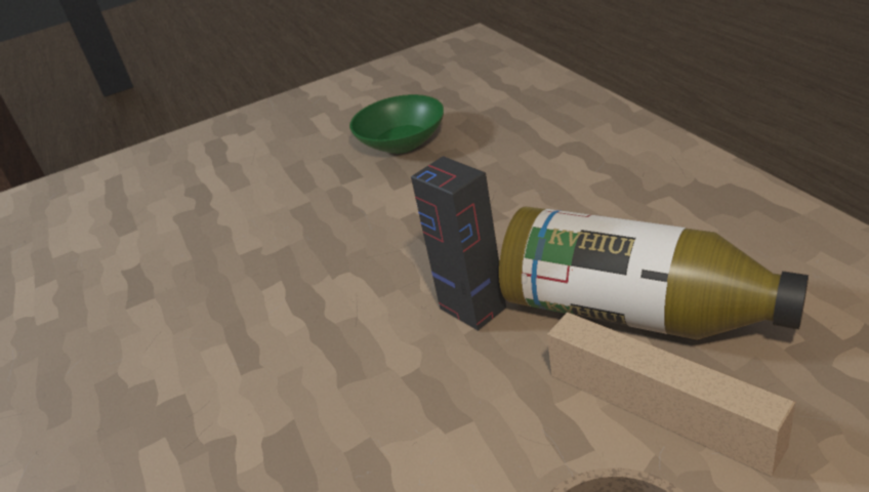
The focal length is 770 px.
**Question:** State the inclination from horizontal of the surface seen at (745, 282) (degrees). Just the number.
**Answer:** 42

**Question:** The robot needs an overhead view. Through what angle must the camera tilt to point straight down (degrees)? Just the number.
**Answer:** 54

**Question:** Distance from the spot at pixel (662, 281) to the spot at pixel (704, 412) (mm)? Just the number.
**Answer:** 76

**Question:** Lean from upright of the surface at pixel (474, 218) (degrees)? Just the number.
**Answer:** 0

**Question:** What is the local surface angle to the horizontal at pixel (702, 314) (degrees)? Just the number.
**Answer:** 83

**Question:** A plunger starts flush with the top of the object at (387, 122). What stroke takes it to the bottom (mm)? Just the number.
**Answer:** 21

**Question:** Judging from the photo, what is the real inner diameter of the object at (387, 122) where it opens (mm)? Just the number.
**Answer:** 81

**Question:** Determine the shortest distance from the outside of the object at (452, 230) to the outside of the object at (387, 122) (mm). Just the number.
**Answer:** 178

